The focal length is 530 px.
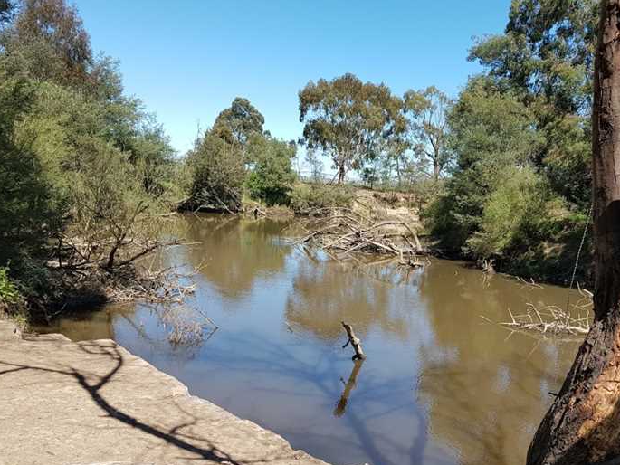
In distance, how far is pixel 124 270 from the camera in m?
11.8

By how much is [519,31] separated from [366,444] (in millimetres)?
32855

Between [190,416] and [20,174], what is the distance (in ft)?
19.1

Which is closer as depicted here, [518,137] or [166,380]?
[166,380]

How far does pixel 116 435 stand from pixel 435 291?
11.9 m

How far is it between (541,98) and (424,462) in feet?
88.5

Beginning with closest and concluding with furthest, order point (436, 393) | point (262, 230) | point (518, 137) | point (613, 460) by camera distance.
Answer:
point (613, 460) → point (436, 393) → point (518, 137) → point (262, 230)

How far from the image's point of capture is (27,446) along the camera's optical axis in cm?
412

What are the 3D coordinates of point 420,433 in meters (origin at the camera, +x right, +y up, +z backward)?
(1.33, -2.42, -6.30)

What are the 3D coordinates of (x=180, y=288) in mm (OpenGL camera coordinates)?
(-2924, -1259, -11995)

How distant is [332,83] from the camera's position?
45228mm

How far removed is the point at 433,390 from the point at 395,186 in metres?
30.1

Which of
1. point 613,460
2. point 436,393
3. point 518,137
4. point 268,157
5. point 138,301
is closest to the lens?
point 613,460

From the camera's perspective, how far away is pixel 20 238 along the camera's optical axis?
31.1ft

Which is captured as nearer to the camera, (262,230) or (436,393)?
(436,393)

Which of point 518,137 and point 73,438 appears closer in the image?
point 73,438

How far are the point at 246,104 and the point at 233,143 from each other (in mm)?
20231

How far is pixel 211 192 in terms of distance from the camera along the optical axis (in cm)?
3528

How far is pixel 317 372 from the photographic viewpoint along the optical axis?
26.8 feet

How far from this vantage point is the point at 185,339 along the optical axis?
9.22 metres

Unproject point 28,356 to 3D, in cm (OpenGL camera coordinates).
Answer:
(-331, -146, -628)

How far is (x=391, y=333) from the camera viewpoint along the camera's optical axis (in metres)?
10.7

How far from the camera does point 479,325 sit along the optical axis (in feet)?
37.9
